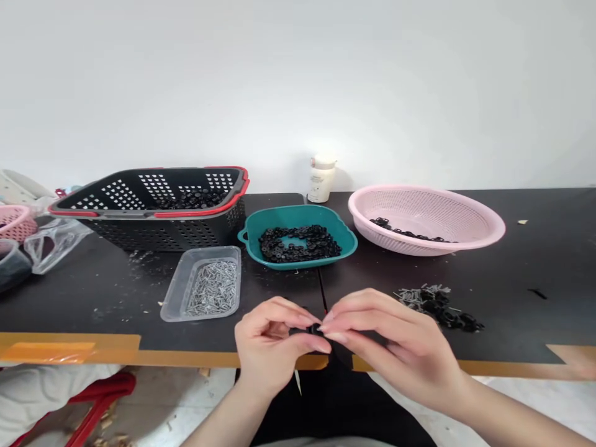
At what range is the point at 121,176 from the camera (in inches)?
18.06

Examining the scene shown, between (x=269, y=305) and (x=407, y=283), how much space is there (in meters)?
0.436

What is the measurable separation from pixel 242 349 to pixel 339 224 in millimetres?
341

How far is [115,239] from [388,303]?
53.5 cm

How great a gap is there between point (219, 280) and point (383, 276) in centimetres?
37.5

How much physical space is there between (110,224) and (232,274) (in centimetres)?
27.7

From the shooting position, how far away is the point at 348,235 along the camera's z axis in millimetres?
409

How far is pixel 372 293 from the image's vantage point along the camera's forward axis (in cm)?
18.2

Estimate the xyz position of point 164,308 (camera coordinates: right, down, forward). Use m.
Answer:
(-0.205, 0.174, 0.281)

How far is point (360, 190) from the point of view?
536 millimetres

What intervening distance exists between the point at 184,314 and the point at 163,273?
0.501 feet

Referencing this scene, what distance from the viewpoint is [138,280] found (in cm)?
37.9

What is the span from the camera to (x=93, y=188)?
0.395 meters

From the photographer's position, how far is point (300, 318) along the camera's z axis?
16.9 centimetres

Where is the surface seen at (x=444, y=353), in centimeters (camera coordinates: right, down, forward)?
(9.6, 11.5, 14.6)

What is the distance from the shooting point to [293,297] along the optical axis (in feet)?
1.193

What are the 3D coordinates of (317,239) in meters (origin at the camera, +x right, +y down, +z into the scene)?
(0.044, 0.048, 0.468)

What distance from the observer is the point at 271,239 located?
0.485 m
